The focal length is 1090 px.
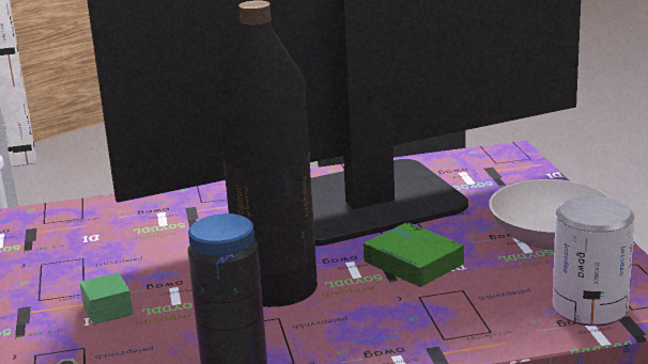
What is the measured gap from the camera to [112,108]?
1182 millimetres

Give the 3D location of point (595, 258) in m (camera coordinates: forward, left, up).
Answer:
(1.036, -0.257, -0.073)

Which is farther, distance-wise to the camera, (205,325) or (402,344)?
(402,344)

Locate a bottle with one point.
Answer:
(268, 155)

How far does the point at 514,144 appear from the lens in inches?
59.17

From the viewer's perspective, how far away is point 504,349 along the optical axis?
104.1 cm

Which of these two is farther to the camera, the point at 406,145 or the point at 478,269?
the point at 406,145

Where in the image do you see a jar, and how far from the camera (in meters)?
[227, 298], 0.967 meters

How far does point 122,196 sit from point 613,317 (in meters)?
0.545

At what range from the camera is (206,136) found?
123.7cm

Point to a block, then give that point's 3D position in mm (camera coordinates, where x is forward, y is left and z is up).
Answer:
(106, 298), at (1115, 223, -119)

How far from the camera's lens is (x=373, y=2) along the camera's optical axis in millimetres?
1227

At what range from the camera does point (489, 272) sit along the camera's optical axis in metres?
1.178

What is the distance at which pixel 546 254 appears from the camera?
120.9 centimetres

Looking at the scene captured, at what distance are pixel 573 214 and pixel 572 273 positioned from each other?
58 millimetres

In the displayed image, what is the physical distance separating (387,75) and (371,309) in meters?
0.295

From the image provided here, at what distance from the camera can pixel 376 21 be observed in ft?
4.059

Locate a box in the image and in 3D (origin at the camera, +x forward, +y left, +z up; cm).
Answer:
(414, 254), at (117.3, -9.7, -7.8)

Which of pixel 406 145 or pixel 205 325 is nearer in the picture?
pixel 205 325

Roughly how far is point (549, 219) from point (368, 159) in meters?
0.223

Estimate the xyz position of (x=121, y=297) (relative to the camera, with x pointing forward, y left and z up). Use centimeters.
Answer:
(112.2, 20.9, -11.9)
